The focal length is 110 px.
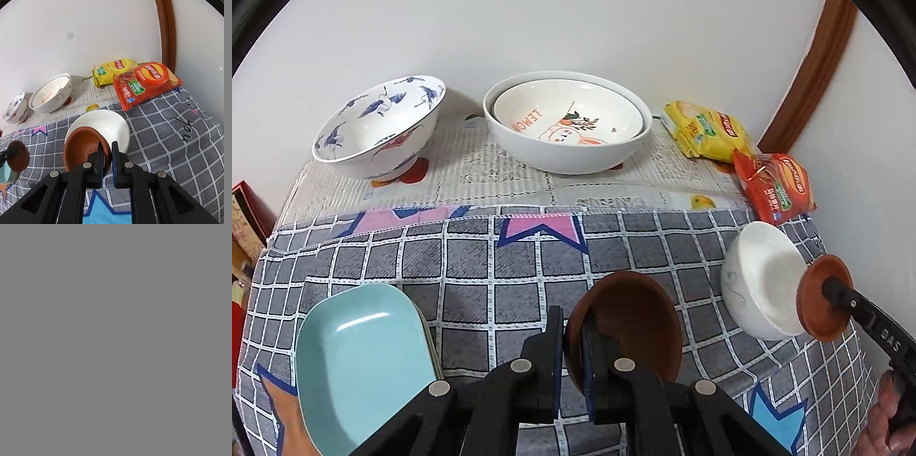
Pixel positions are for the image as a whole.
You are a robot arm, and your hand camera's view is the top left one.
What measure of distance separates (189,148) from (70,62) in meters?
0.497

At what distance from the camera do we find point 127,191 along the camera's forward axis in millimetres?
152

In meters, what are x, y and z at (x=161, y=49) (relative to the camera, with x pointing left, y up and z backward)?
(-0.249, 0.313, -0.425)

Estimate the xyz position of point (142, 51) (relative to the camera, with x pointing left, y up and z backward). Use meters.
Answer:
(-0.146, 0.282, -0.425)

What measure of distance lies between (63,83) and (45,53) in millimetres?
166

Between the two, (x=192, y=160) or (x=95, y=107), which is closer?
(x=192, y=160)

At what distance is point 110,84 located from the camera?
378mm

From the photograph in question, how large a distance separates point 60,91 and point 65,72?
0.177 meters

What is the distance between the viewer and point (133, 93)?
0.832ft

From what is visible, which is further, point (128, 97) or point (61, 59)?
point (61, 59)

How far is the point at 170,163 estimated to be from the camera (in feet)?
0.542

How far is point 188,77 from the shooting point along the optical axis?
0.373 meters

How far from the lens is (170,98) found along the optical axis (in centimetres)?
27.9

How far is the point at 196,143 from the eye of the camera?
0.540 feet

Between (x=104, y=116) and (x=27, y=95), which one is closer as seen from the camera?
(x=104, y=116)

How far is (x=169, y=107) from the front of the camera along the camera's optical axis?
258 millimetres

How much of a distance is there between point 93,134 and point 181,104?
0.257m

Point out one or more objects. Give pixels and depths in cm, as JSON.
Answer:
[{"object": "plain white bowl", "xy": [109, 127], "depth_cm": 21.7}]
